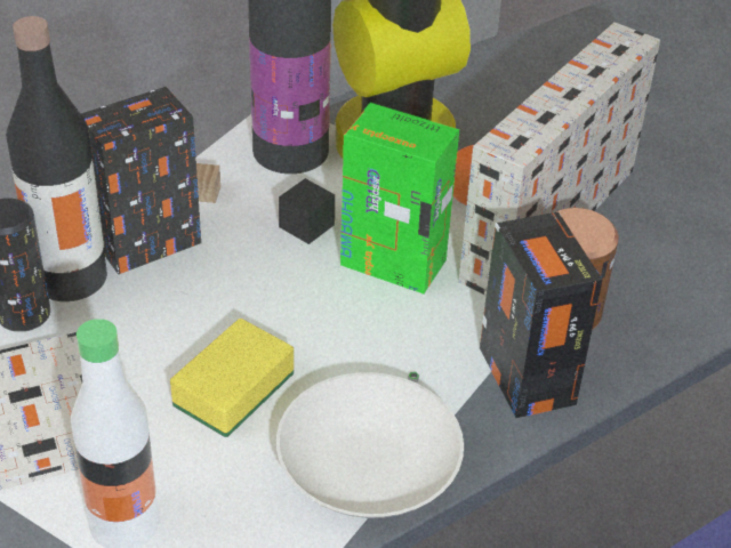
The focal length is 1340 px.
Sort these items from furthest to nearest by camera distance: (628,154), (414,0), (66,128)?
(628,154) > (414,0) > (66,128)

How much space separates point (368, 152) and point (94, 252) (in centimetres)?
29.2

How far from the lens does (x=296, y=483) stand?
3.734 ft

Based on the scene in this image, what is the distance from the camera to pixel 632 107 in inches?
56.40

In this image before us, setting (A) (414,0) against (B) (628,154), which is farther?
(B) (628,154)

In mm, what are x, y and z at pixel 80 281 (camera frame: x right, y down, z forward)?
(-286, 7, 1333)

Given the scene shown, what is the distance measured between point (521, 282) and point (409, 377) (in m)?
0.17

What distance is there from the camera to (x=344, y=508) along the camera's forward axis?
1.15m

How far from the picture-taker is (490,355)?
1.29 metres

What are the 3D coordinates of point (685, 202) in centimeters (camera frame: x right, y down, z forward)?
(35.6, -7.9, 149.6)

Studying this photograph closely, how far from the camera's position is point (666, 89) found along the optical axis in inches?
65.28

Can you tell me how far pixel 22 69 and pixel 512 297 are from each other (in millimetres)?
484

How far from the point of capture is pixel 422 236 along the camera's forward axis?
1322 mm

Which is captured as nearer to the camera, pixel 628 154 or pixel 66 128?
pixel 66 128

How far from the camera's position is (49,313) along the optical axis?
1324mm

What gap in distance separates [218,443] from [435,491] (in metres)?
0.21

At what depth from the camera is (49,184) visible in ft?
4.08
